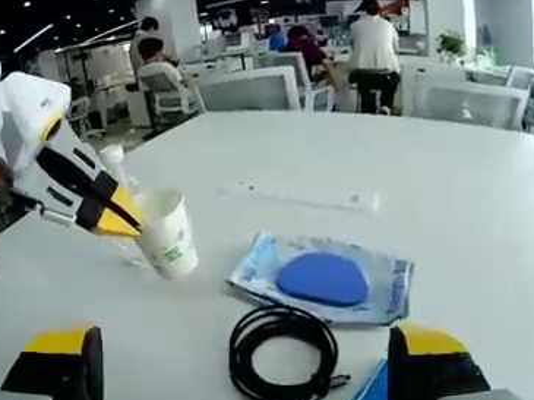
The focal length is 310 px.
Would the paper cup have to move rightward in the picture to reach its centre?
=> yes
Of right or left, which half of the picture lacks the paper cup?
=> right
